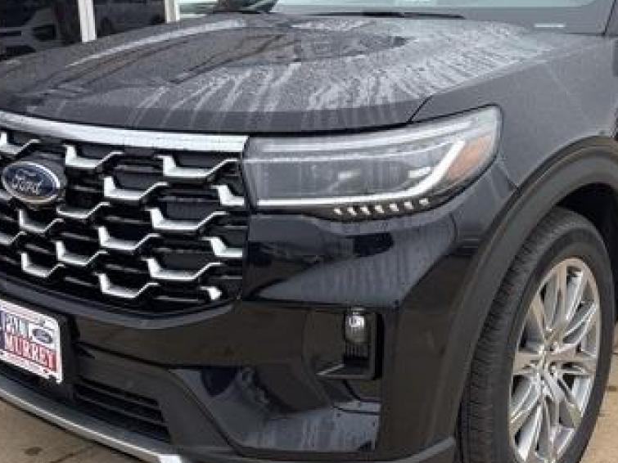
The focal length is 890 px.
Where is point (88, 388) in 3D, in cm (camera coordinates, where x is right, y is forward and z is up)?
(-53, 222, -38)

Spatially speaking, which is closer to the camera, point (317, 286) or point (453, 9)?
point (317, 286)

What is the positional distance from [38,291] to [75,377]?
0.24 m

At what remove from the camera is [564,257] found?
7.57ft

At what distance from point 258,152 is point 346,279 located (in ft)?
1.09

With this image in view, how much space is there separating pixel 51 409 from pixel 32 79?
875 mm

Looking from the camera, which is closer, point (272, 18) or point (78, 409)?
point (78, 409)

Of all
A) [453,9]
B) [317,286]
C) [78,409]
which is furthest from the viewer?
[453,9]

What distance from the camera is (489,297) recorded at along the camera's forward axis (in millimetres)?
2016

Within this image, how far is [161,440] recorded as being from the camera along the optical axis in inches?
82.3

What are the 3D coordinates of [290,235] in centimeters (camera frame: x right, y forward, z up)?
(-4, 190, -1)

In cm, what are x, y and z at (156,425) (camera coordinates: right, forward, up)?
(-35, 212, -45)

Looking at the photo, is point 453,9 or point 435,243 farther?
point 453,9

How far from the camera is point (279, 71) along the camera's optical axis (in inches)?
87.0

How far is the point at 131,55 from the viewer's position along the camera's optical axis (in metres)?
2.57

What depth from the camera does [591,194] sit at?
2.53m

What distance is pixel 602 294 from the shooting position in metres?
2.53

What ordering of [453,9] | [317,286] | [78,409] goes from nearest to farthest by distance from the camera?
[317,286] < [78,409] < [453,9]

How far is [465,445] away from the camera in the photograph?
212 centimetres

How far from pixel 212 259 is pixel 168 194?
0.18 meters

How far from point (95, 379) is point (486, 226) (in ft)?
3.24

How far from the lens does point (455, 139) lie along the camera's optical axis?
197 cm

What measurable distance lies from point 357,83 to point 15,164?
2.83ft
